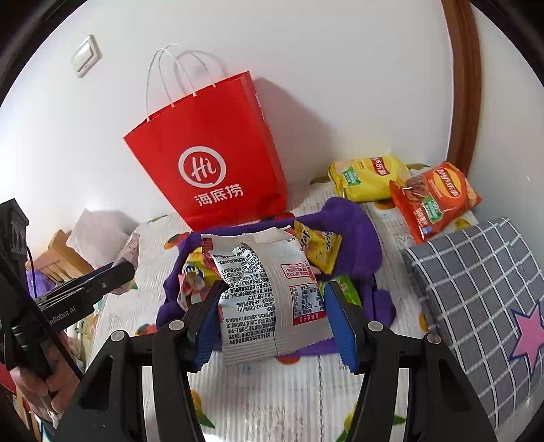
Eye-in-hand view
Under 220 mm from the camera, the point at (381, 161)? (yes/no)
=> No.
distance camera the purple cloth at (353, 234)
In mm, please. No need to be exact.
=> 305 mm.
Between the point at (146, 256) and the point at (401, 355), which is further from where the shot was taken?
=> The point at (146, 256).
